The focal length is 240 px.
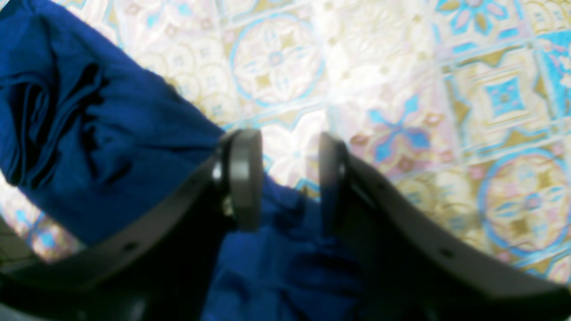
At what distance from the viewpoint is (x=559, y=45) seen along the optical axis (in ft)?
0.663

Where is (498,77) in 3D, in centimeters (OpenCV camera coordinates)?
(18.1, -7.1, 20.5)

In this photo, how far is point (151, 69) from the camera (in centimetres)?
23.1

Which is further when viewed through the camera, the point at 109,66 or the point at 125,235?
the point at 109,66

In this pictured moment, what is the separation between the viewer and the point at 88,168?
217 mm

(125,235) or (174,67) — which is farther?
(174,67)

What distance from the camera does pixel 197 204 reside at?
74 millimetres

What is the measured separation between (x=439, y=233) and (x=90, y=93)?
27.3cm

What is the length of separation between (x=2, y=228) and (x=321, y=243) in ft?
1.035

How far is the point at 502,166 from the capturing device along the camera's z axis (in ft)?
0.666

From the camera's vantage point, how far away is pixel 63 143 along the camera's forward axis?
221 millimetres

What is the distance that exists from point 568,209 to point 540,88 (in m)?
0.104

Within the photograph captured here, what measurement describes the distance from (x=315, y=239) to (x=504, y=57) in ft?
0.735

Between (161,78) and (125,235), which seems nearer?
(125,235)

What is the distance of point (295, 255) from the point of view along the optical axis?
0.210 metres

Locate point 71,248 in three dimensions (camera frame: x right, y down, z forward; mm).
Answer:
(-205, 84, 231)

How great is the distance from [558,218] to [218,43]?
32.9cm

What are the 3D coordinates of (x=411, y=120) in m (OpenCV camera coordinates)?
(0.108, -0.035, 0.210)

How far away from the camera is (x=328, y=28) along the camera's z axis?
0.717 feet

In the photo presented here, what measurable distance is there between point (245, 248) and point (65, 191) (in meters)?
0.173

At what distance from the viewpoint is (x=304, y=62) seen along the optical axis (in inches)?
8.63
